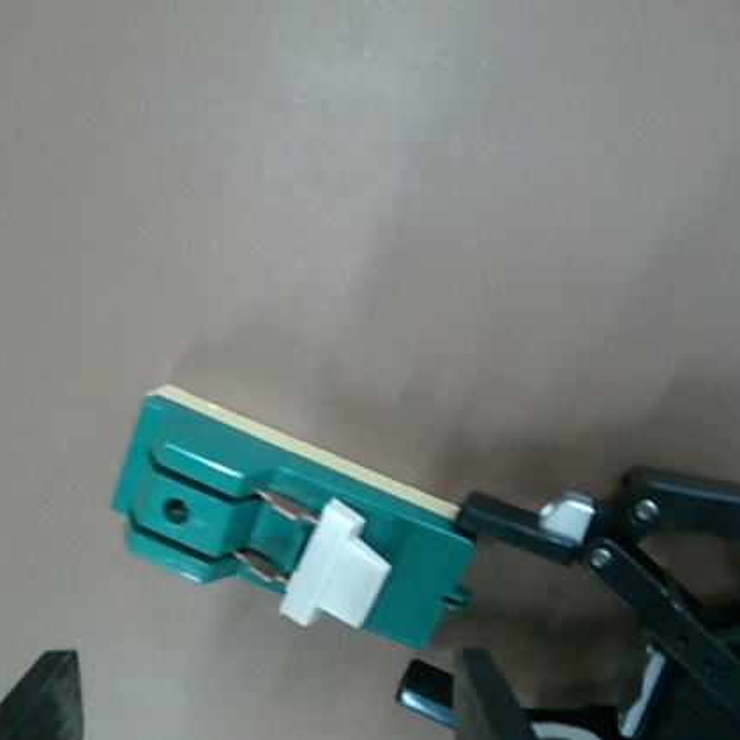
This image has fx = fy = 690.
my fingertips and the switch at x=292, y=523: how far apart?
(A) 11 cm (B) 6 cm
(B) 6 cm
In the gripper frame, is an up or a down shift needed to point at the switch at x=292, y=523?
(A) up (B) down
(A) up
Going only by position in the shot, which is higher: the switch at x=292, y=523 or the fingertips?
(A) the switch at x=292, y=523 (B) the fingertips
(A) the switch at x=292, y=523
